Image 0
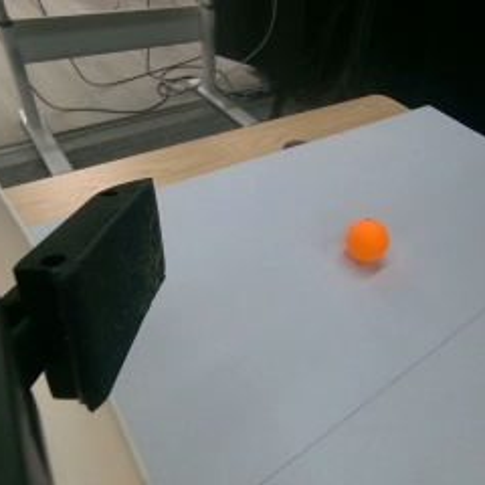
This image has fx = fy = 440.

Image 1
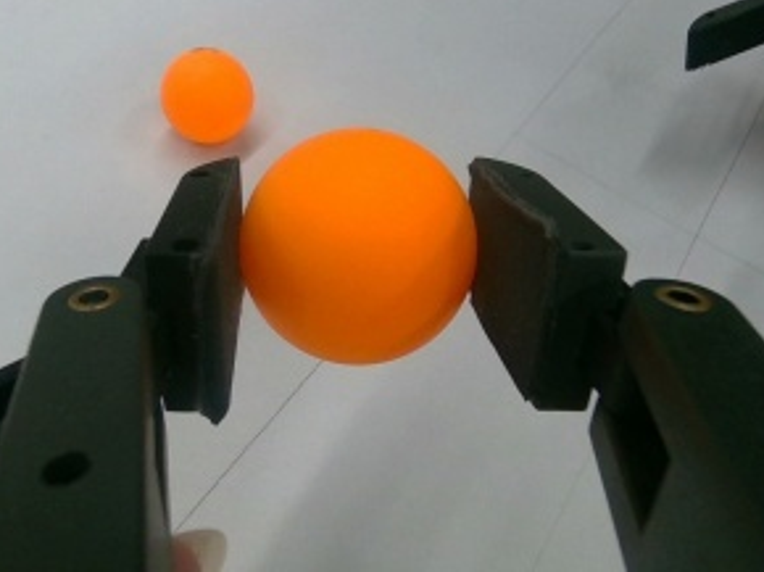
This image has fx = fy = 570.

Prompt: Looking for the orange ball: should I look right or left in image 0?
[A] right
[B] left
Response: A

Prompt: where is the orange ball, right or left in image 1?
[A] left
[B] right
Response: A

